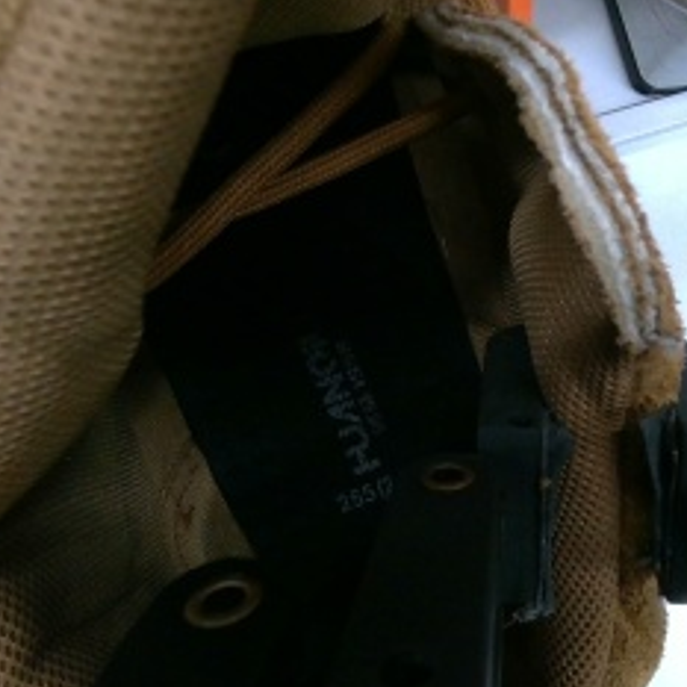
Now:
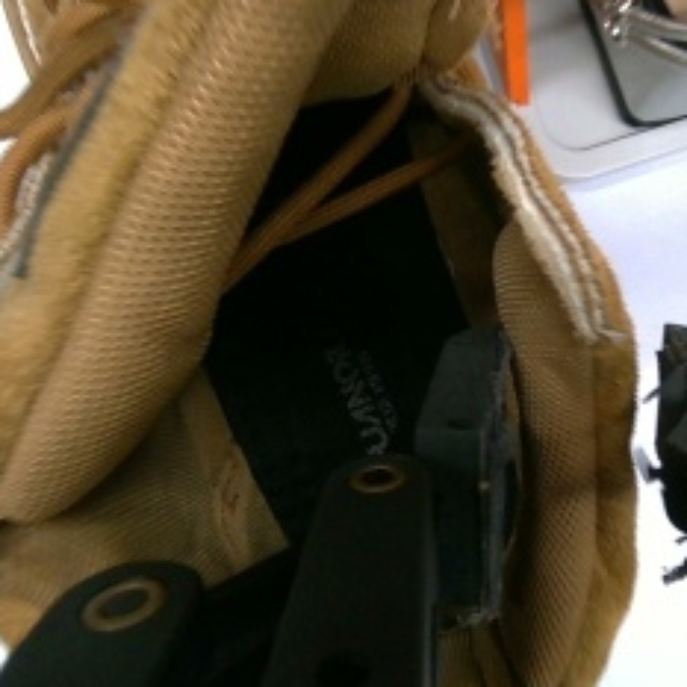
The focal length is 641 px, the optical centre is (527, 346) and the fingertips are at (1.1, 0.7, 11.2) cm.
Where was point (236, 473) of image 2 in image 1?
[194, 478]
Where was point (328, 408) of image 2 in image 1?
[304, 404]
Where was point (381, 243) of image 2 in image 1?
[365, 216]
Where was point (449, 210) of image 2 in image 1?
[442, 181]
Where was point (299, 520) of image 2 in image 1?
[272, 528]
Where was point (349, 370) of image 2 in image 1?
[325, 361]
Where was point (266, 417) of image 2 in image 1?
[230, 413]
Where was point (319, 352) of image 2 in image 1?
[292, 340]
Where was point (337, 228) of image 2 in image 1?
[311, 196]
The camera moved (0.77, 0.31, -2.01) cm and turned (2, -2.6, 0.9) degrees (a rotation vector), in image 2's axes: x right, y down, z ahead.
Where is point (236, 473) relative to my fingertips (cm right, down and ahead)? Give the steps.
In image 1: (194, 478)
Lens distortion: small
With the camera's turn undone = (194, 478) rotated by (-2, 2.6, -0.9) degrees = (230, 503)
Shift in y = 503 - 473 = 30 px
Pixels from centre = 503 - 346 = 157 px
Depth = (focal length * move down - pixels from centre * move ahead) / shift = (641 * 0.31 - 157 * (-2.01)) / 30 = (198.71 - (-315.57)) / 30 = 514.28 / 30 = 17.1 cm
Right of the camera = (x - centre x) * depth / focal length = (236 - 527) * 17.1 / 641 = -7.8 cm
Down from the camera = (y - centre y) * depth / focal length = (473 - 346) * 17.1 / 641 = 3.4 cm
From the fingertips = (right, down, depth) - fingertips = (-7.8, 3.4, 17.1) - (1.1, 0.7, 11.2) = (-8.9, 2.7, 5.9) cm
Between the fingers? no
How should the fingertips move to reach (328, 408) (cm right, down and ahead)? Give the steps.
In image 1: (304, 404)
Lens distortion: small
With the camera's turn undone = (304, 404) rotated by (-2, 2.6, -0.9) degrees = (336, 429)
Shift in y = 429 - 408 = 21 px
Pixels from centre = 429 - 346 = 83 px
Depth = (focal length * move down - pixels from centre * move ahead) / shift = (641 * 0.31 - 83 * (-2.01)) / 21 = (198.71 - (-166.83)) / 21 = 365.54 / 21 = 17.4 cm
Right of the camera = (x - centre x) * depth / focal length = (328 - 527) * 17.4 / 641 = -5.4 cm
Down from the camera = (y - centre y) * depth / focal length = (408 - 346) * 17.4 / 641 = 1.7 cm
From the fingertips = (right, down, depth) - fingertips = (-5.4, 1.7, 17.4) - (1.1, 0.7, 11.2) = (-6.5, 1.0, 6.2) cm
Between the fingers? no
